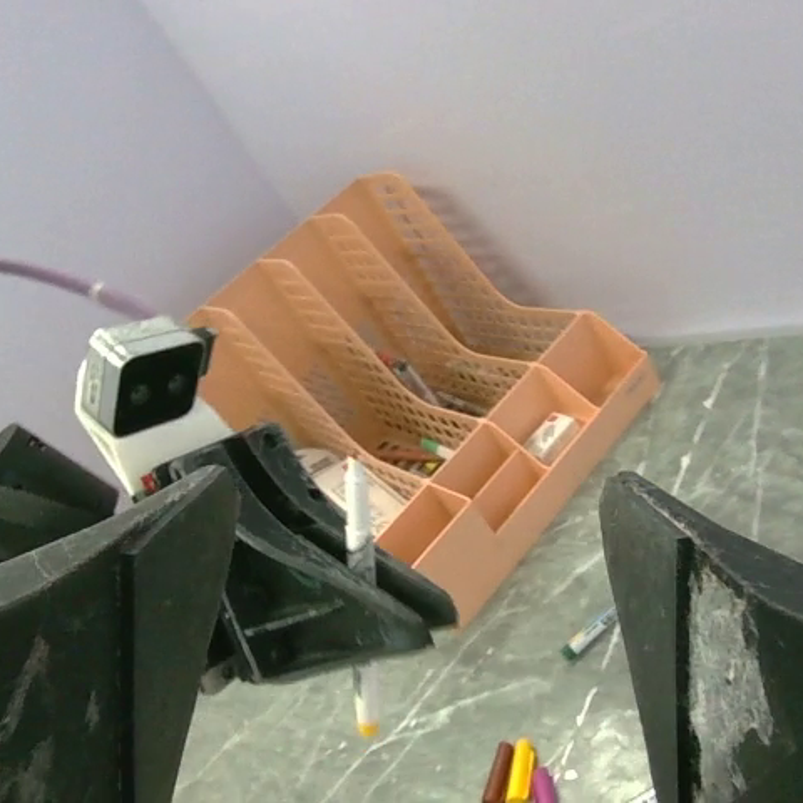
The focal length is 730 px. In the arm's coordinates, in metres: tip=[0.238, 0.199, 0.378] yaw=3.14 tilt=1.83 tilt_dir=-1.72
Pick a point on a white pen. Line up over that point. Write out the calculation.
White pen: at (357, 484)
Spot straight below the gripper: below the image
Gap right in the image: about -0.067 m
Gap up in the image: about 0.106 m
Image right, in the arm's axes = (cos(yaw), sin(yaw)) = (cos(3.14), sin(3.14)) = (-1.000, 0.002)
Image up, in the arm's axes = (-sin(yaw), cos(yaw)) = (-0.002, -1.000)
Move = gap right * image right + gap up * image up = -0.067 * (-1.000, 0.002) + 0.106 * (-0.002, -1.000) = (0.067, -0.106) m
New position = tip + move = (0.238, 0.199) + (0.067, -0.106) = (0.305, 0.093) m
Distance to move = sqrt(0.067^2 + (-0.106)^2) = 0.125 m
Lined up before moving (within 0.02 m)? 0.125 >= 0.02, so no
